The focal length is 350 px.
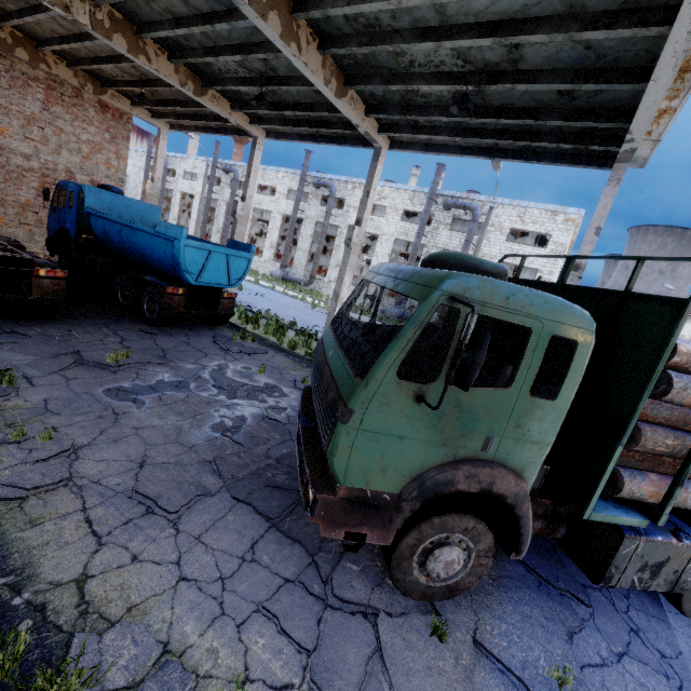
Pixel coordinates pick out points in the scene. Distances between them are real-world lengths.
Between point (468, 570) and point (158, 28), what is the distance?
1420 centimetres

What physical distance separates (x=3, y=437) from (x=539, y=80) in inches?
439

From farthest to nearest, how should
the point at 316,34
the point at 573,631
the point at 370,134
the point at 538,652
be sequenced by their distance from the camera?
1. the point at 370,134
2. the point at 316,34
3. the point at 573,631
4. the point at 538,652

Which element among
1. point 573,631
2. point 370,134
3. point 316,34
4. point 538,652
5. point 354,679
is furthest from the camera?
point 370,134

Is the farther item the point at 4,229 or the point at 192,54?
the point at 4,229

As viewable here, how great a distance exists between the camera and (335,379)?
151 inches

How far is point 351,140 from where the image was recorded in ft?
42.3

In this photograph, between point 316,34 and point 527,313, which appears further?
point 316,34

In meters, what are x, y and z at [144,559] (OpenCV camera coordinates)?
(-2.12, 2.26, 3.64)

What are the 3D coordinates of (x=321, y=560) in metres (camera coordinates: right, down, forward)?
(-0.29, 2.60, 4.18)

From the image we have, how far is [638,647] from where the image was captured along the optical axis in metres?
4.25

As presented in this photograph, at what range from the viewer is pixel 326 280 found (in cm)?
3475

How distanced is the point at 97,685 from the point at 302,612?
171 centimetres

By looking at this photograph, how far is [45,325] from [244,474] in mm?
7371

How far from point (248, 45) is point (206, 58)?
1770 mm

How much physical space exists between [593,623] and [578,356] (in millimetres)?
3698

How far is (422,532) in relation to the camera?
3771 millimetres

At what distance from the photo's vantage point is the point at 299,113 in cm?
1169

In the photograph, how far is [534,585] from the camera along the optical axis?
4754 millimetres

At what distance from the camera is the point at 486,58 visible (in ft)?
23.7

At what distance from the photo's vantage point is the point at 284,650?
3.17 meters

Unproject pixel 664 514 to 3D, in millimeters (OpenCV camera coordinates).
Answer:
(3483, 1844, 3771)

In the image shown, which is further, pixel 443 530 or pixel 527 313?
pixel 443 530
